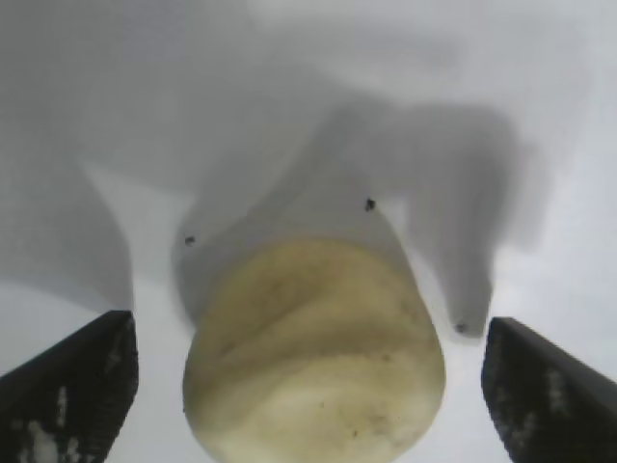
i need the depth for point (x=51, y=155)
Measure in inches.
4.8 inches.

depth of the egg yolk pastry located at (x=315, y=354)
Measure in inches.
3.9 inches.

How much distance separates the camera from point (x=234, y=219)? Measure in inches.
4.9 inches.

